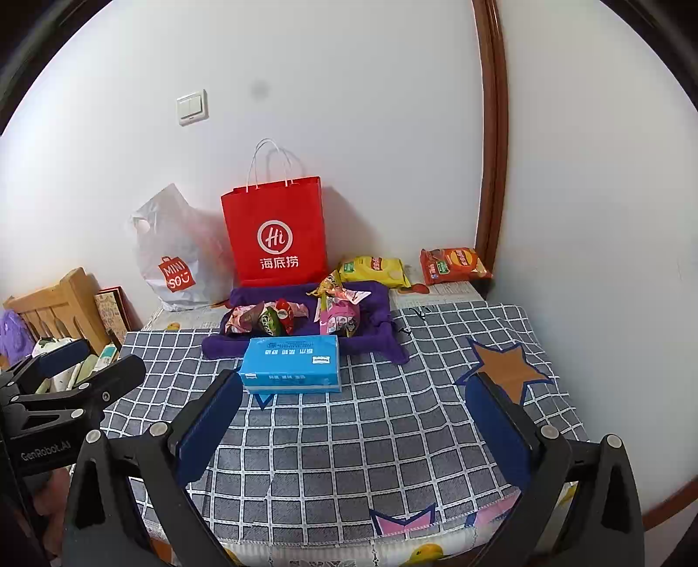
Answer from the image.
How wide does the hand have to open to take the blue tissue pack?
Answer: I'd estimate 93 millimetres.
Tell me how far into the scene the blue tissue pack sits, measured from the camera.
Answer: 390 millimetres, roughly.
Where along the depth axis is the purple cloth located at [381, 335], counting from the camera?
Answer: About 468 millimetres from the camera.
